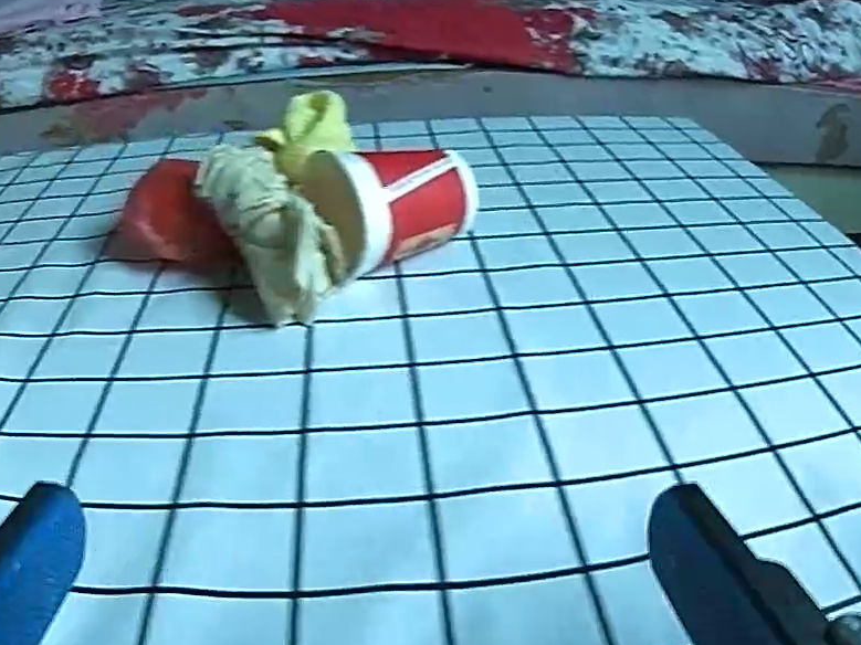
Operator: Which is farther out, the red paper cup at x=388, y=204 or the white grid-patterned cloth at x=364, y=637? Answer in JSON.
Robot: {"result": "red paper cup"}
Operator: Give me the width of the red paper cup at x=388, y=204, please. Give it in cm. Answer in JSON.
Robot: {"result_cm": 5.6}
